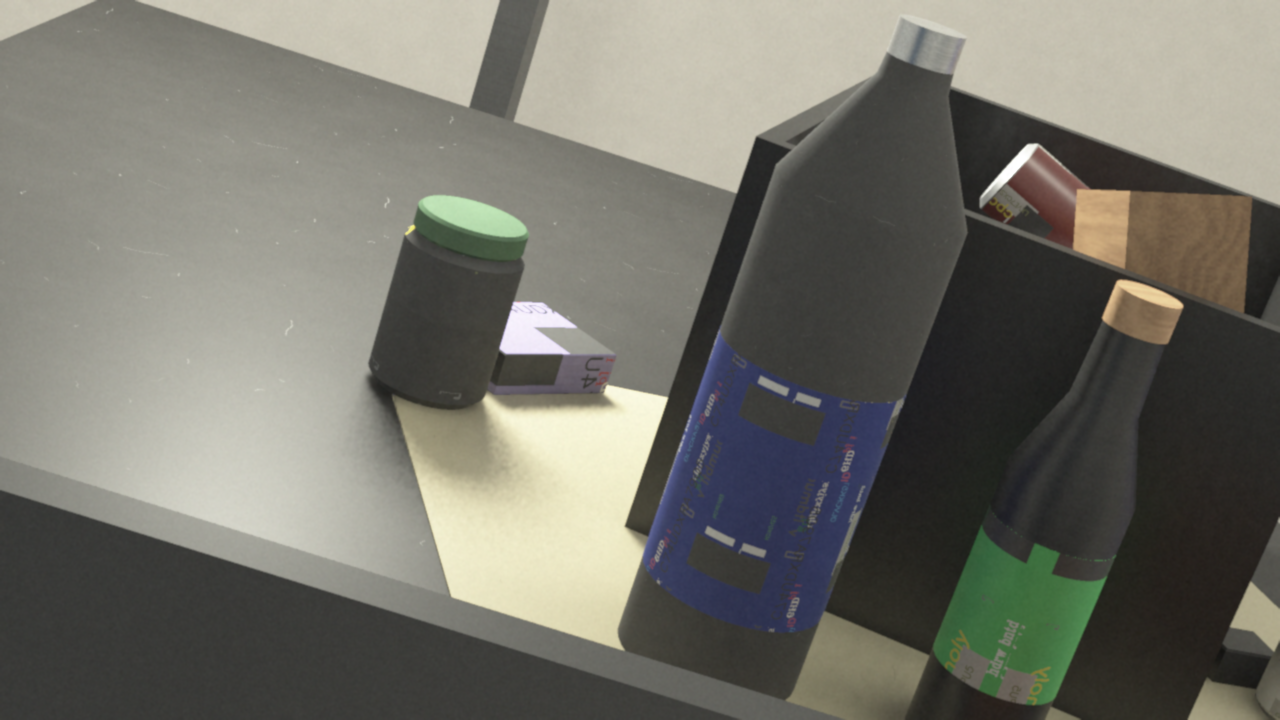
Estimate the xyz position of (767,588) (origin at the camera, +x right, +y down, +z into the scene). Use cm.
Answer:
(5.6, 10.1, 87.4)

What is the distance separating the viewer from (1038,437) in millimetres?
879

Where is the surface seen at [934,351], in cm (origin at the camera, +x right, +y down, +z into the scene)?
(14.5, -0.4, 97.4)

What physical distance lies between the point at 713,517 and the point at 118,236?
0.522m

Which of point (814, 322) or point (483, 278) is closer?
point (814, 322)

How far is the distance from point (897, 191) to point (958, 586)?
199 mm

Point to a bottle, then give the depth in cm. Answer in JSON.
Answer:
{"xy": [1050, 531], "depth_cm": 86.7}

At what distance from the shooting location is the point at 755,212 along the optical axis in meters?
0.984

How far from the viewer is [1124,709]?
0.987 metres

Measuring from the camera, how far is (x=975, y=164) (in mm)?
1334

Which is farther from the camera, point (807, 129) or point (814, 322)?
point (807, 129)

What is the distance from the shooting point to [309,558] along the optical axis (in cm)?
58.1

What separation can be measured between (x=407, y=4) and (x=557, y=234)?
2.573m

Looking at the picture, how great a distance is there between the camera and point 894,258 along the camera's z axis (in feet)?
2.706

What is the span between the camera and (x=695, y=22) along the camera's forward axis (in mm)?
4111

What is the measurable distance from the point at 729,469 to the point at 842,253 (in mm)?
110

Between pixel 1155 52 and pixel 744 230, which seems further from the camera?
pixel 1155 52

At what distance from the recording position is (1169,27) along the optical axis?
4.296 m
